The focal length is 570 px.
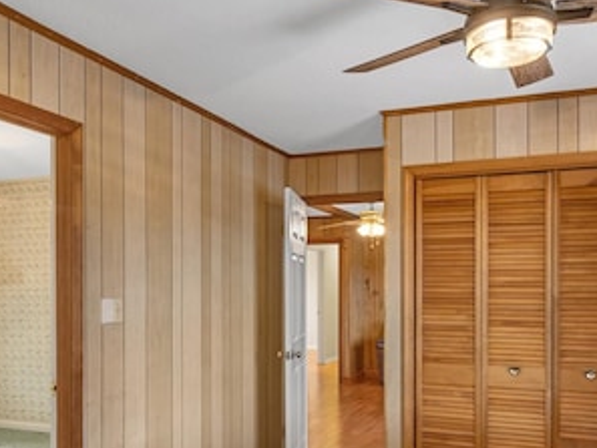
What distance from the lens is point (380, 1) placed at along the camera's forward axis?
2.09m

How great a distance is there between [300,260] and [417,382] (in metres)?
1.40

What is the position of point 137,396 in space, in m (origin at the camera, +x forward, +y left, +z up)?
(2.78, 0.80, -0.88)

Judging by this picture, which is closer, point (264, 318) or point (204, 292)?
point (204, 292)

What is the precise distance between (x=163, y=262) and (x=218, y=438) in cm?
123

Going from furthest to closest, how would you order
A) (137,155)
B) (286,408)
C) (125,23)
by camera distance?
1. (286,408)
2. (137,155)
3. (125,23)

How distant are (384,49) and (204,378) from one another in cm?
211

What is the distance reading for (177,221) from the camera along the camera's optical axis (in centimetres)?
321

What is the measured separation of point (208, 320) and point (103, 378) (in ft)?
3.12

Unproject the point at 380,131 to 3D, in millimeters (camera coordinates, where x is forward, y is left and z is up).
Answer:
(3897, -563, 604)

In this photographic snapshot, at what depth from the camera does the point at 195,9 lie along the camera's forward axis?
2208 millimetres

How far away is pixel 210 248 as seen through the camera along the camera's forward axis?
354cm

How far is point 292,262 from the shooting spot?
4014mm

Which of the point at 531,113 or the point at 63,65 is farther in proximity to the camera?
the point at 531,113

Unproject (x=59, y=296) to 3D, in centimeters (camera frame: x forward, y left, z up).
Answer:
(244, 103, -32)

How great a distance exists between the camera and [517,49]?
5.35 ft

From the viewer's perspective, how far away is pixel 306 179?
457cm

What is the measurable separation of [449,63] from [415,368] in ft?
5.56

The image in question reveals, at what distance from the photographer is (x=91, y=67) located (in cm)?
265

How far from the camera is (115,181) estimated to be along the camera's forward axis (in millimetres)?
2745

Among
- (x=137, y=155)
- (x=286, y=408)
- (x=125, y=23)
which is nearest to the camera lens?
(x=125, y=23)

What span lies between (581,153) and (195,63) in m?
2.05

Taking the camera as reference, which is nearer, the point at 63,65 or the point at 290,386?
the point at 63,65
